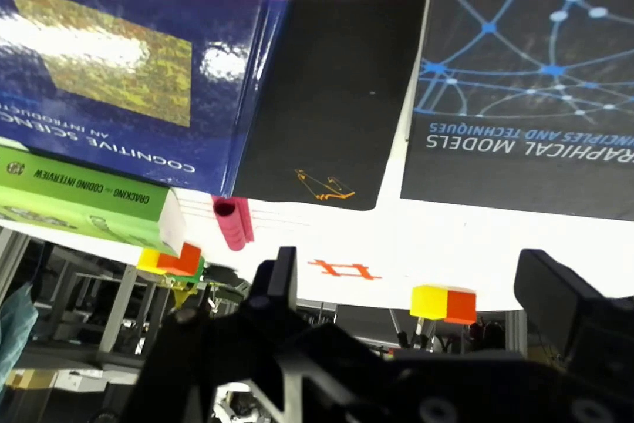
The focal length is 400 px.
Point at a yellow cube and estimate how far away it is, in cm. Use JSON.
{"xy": [428, 302], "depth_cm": 71.9}
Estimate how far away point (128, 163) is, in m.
0.318
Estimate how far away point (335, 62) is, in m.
0.230
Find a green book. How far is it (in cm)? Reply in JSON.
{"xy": [76, 197], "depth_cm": 43.3}
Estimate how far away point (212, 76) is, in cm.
20.2
